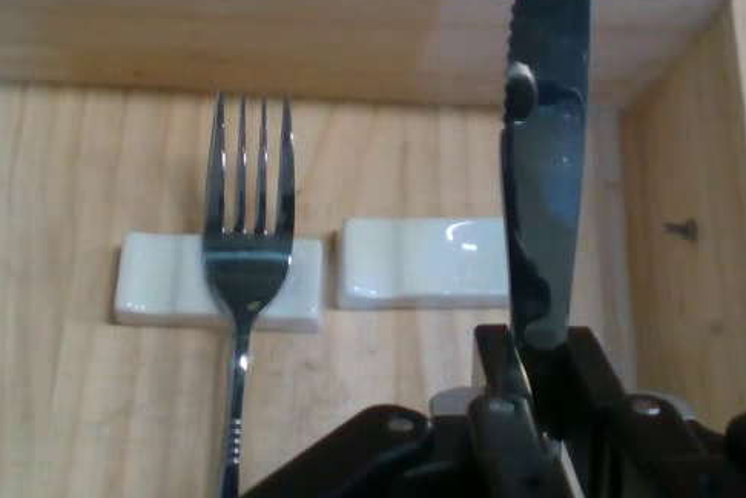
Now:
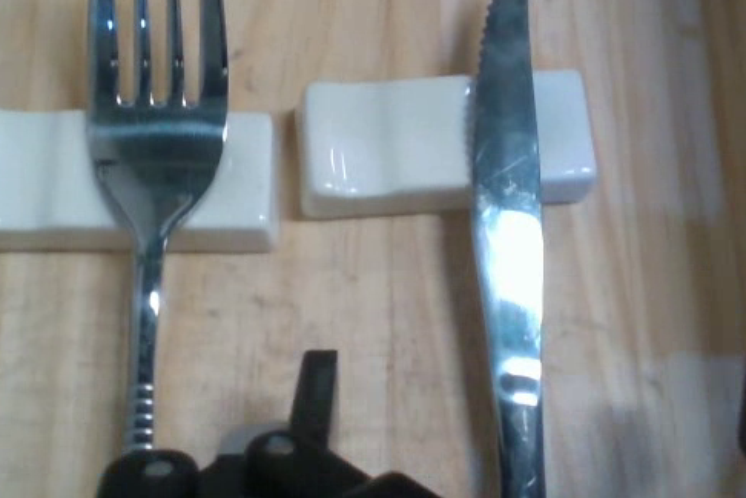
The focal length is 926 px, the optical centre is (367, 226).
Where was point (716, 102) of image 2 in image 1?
[630, 237]
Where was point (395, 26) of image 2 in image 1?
[408, 176]
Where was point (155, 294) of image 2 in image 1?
[244, 359]
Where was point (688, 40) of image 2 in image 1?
[613, 192]
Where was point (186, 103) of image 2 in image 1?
[266, 233]
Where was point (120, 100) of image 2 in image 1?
[224, 230]
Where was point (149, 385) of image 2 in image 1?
[238, 420]
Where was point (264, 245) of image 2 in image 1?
[314, 328]
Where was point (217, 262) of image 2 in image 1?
[280, 338]
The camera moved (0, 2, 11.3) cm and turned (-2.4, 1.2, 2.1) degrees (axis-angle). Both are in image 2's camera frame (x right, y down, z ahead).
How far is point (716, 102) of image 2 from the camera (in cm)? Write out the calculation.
In image 1: (630, 237)
Lens distortion: small
Without the rotation = (630, 237) rotated by (2.4, -1.2, -2.1) degrees = (609, 189)
Parallax in x = 609 - 716 = -107 px
Pixels from centre = 609 - 367 = 242 px
Depth = (focal length * move right - pixels from centre * move ahead) / parallax = (926 * 0 - 242 * 11.3) / (-107) = (0 - 2734.6) / (-107) = -2734.6 / (-107) = 25.6 cm
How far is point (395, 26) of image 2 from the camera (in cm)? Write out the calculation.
In image 1: (408, 176)
Lens distortion: small
Without the rotation = (408, 176) rotated by (2.4, -1.2, -2.1) degrees = (386, 136)
Parallax in y = 136 - 26 = 110 px
Pixels from centre = 136 - 226 = -90 px
Depth = (focal length * move down - pixels from centre * move ahead) / parallax = (926 * 2 - (-90) * 11.3) / 110 = (1852 - (-1017)) / 110 = 2869 / 110 = 26.1 cm
